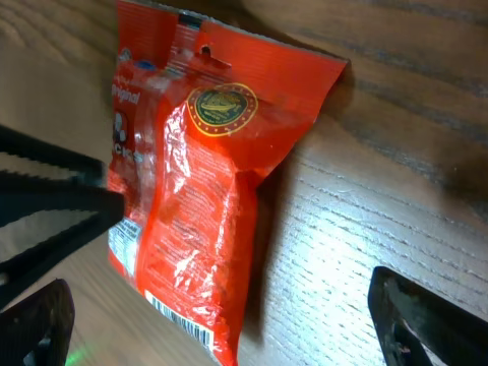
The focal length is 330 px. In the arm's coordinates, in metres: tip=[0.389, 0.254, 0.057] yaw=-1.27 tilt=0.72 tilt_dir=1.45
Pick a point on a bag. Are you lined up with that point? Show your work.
Bag: at (219, 90)
Going straight down, the gripper lands at: (308, 242)
Error right in the image ≈ -0.032 m
Error up in the image ≈ 0.064 m
Image right, in the arm's axes = (cos(yaw), sin(yaw)) = (cos(-1.27), sin(-1.27)) = (0.296, -0.955)
Image up, in the arm's axes = (-sin(yaw), cos(yaw)) = (0.955, 0.296)
Move = error right · image right + error up · image up = -0.032 · (0.296, -0.955) + 0.064 · (0.955, 0.296) = (0.052, 0.050) m
Goal = tip + move = (0.389, 0.254) + (0.052, 0.050) = (0.441, 0.304) m
Length of the move = √(0.052² + 0.050²) = 0.072 m
Lined up (within 0.02 m)? 0.072 ≥ 0.02, so no
